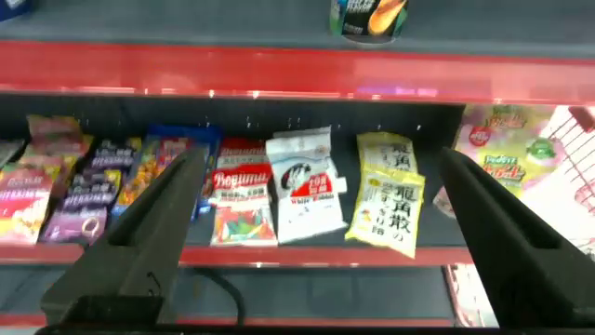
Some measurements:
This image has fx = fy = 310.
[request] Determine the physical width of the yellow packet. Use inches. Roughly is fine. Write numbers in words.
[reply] Five inches.
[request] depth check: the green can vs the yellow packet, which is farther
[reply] The yellow packet.
